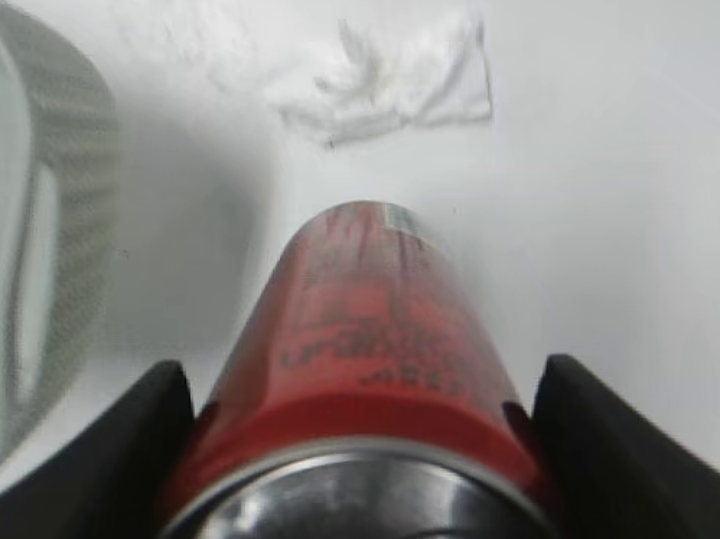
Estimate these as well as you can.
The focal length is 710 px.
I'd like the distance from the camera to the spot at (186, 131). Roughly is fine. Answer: approx. 13 inches
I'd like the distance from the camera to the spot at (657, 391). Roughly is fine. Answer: approx. 14 inches
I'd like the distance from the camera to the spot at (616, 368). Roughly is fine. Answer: approx. 14 inches
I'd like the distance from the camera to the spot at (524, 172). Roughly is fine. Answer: approx. 13 inches
